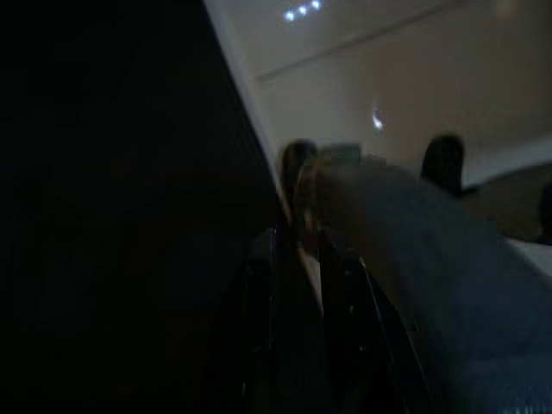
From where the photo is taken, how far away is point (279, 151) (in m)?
0.626

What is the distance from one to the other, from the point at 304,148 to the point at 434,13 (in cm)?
33.2

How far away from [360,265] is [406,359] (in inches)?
0.98

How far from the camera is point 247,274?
3.15 inches

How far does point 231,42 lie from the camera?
59.1 centimetres

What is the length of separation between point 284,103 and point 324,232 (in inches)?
21.50

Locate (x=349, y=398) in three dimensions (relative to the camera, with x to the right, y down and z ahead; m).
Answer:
(0.015, 0.040, 0.073)

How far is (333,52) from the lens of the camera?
610mm

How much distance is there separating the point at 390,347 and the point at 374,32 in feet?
2.138

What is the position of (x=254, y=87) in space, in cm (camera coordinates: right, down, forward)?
(-4.2, -20.5, 60.7)

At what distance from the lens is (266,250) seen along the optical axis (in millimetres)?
88

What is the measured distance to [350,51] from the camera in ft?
2.009

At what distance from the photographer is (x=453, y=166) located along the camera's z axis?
0.646m

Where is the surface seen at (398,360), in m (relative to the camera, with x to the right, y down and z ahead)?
(0.022, 0.029, 0.065)

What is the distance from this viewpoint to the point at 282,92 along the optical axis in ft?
2.016

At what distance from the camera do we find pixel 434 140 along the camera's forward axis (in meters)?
0.643
